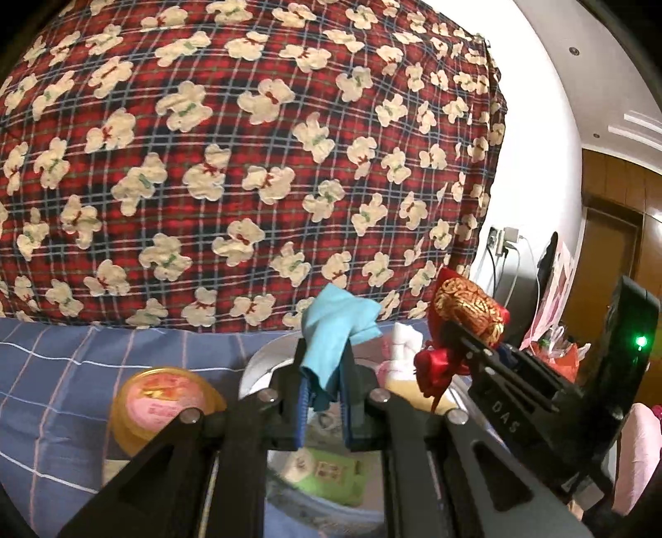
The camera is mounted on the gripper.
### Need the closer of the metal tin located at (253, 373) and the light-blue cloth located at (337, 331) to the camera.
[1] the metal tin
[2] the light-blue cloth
[2] the light-blue cloth

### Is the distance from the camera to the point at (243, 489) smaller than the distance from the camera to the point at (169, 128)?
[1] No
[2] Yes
[2] Yes

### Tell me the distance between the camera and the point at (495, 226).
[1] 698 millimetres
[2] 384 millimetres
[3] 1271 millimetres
[1] 698 millimetres

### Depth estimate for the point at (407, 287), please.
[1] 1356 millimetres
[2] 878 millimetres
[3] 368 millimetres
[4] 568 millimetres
[4] 568 millimetres

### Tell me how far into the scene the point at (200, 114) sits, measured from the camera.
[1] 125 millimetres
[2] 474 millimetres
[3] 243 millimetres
[3] 243 millimetres

